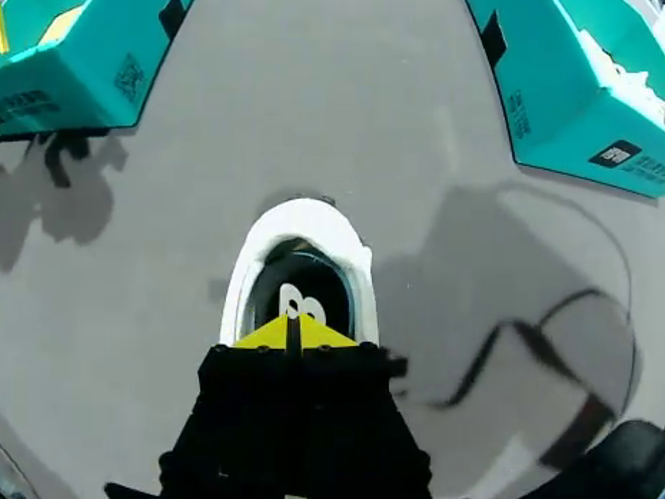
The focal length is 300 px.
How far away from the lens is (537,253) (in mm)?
252

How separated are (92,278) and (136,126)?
165 mm

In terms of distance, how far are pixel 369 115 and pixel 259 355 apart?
0.242 metres

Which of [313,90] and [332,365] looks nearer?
[332,365]

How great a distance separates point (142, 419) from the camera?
0.211 m

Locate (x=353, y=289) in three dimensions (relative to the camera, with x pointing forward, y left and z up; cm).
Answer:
(14.1, -1.0, -1.9)

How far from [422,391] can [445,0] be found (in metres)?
0.469

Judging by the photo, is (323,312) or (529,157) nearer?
(323,312)

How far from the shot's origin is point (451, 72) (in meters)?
0.276

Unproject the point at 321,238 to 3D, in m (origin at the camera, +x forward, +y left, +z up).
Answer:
(0.128, 0.005, 0.005)

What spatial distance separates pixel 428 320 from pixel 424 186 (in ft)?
0.376

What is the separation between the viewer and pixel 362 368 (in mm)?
83

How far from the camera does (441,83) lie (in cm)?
27.2

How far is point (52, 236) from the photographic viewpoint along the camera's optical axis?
22.8 centimetres

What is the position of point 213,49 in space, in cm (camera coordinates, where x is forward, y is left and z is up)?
(26.8, 13.0, 22.3)

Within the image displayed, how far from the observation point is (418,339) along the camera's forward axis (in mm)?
237

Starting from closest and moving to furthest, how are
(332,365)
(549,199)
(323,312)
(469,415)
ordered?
(332,365)
(323,312)
(469,415)
(549,199)

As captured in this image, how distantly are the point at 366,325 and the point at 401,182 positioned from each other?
0.502 feet

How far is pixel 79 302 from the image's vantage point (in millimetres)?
222

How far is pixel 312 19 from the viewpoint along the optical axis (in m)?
0.279

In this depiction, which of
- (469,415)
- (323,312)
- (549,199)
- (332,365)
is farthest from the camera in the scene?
(549,199)

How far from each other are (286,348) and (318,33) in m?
0.326

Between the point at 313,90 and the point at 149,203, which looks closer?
the point at 149,203
